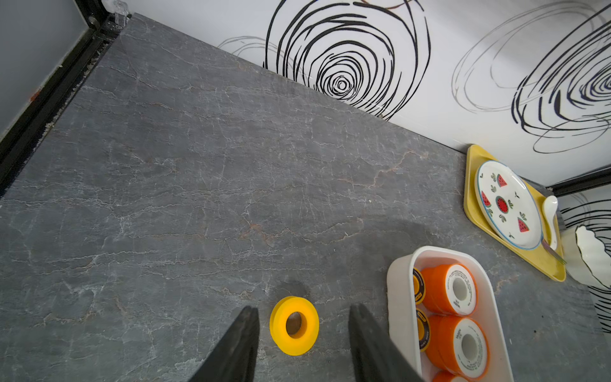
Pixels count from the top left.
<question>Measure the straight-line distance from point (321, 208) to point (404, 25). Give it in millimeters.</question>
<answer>About 316 mm.</answer>
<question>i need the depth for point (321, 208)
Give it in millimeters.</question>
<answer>About 350 mm.</answer>
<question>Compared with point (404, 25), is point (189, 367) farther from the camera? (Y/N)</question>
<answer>N.</answer>
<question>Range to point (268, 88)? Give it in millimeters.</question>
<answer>About 396 mm.</answer>
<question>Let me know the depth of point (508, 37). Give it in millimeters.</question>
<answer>About 354 mm.</answer>
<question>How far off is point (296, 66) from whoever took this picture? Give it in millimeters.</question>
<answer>About 424 mm.</answer>
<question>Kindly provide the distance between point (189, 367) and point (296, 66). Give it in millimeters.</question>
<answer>About 469 mm.</answer>
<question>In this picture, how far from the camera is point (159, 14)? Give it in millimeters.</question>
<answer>About 363 mm.</answer>
